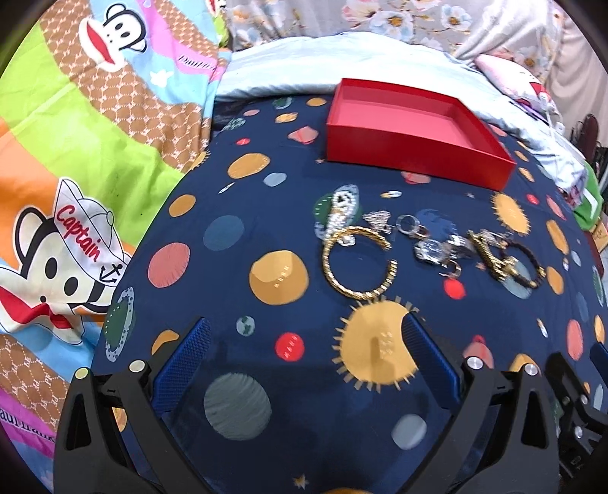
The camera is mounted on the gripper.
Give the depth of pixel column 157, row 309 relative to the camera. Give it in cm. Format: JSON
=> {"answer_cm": 16.5}
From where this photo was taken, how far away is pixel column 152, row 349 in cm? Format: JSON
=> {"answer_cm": 14.4}
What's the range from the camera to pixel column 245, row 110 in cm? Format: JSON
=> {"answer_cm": 39.9}
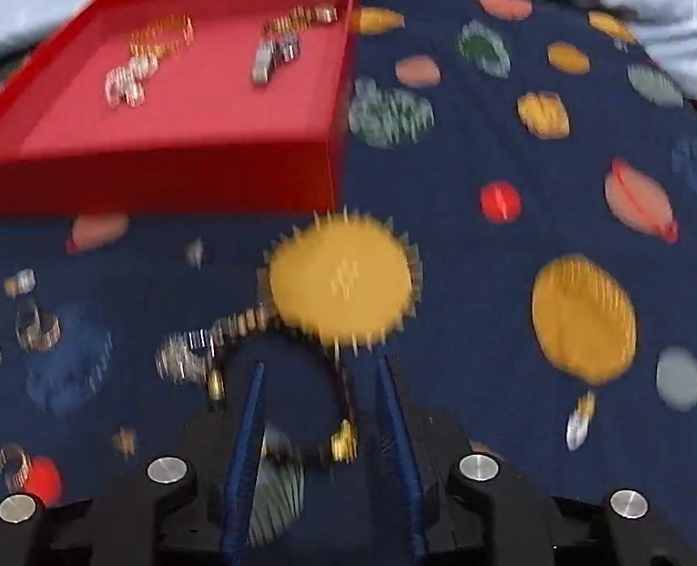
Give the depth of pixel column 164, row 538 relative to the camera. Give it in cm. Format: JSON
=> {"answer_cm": 6.7}
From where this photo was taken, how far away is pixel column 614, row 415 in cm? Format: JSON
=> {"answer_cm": 17.4}
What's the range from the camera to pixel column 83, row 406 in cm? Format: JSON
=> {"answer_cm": 19.0}
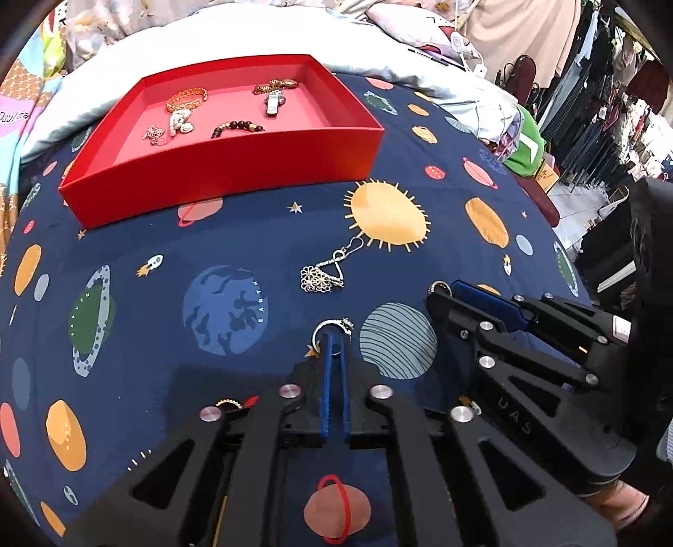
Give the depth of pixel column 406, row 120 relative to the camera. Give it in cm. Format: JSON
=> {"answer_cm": 29.0}
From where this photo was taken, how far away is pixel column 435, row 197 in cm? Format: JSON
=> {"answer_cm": 21.2}
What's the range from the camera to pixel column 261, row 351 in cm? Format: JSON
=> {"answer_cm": 12.7}
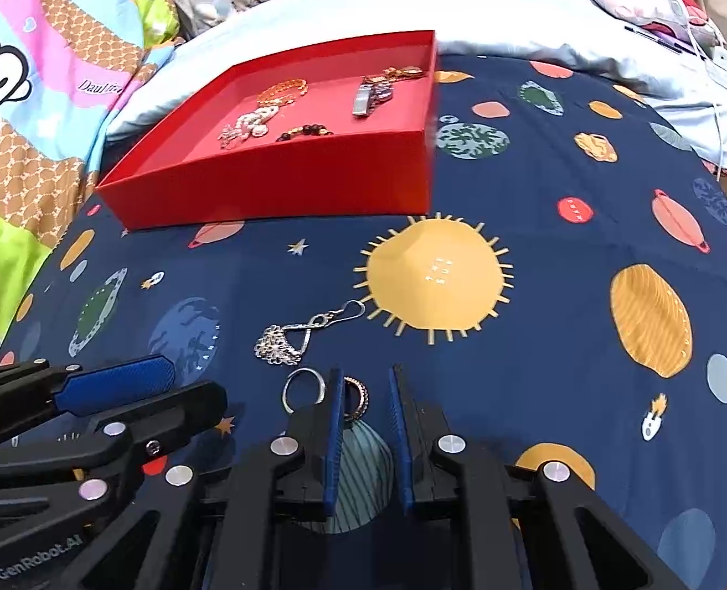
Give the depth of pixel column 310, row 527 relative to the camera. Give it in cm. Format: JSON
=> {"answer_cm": 10.1}
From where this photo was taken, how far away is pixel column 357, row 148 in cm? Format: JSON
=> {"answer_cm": 14.3}
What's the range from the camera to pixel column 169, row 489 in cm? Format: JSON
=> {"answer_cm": 5.9}
